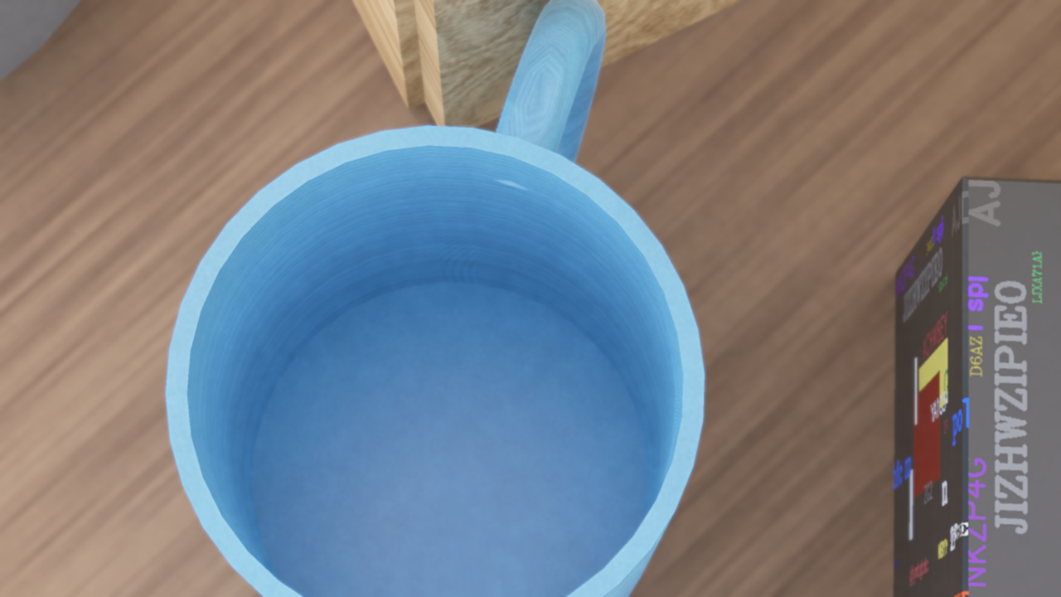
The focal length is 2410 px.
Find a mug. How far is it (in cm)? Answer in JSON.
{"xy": [442, 361], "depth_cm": 43.4}
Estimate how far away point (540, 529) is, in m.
0.427
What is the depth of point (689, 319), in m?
0.344
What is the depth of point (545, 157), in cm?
34.9
